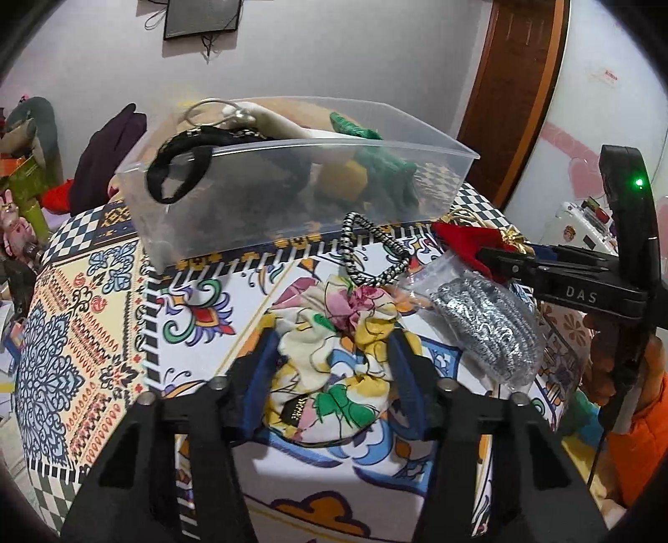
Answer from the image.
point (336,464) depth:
8.9 centimeters.
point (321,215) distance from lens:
17.2 centimeters.
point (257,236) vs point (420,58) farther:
Point (420,58).
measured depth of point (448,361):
13.1 centimeters.
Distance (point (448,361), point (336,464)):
8.4 centimeters.
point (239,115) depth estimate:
12.3 centimeters.
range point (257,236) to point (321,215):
4.5 centimeters.
